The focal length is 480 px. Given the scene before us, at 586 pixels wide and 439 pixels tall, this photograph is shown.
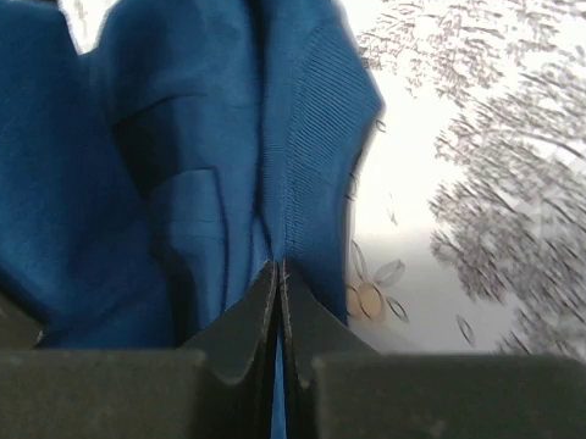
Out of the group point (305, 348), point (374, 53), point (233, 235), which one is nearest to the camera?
point (305, 348)

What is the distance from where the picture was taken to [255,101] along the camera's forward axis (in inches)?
5.58

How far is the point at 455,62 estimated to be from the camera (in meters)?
0.098

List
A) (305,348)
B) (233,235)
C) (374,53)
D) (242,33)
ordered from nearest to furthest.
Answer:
(305,348) → (374,53) → (242,33) → (233,235)

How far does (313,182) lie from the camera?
13.1 centimetres

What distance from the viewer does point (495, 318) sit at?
10.0 cm

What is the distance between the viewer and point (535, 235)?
3.57 inches

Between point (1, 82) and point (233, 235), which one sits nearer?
point (1, 82)

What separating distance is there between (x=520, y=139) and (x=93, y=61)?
0.159 metres

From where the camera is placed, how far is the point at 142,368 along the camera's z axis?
3.4cm

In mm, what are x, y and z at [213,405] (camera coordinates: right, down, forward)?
(-7, 16, 40)

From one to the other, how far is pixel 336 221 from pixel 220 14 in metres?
0.069

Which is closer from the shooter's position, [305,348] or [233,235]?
[305,348]

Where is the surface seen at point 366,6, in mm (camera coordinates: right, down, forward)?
(18, -51, 113)

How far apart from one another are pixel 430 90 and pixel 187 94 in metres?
0.091

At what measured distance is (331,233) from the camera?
0.131 m

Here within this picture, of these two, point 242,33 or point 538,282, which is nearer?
point 538,282

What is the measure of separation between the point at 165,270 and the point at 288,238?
0.197 feet

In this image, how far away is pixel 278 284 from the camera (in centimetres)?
12.4

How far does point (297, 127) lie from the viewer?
131 millimetres

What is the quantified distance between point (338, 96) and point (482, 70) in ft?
0.121

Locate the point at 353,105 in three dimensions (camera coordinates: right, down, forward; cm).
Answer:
(1.5, -2.8, 11.8)

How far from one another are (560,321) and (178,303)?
0.424ft
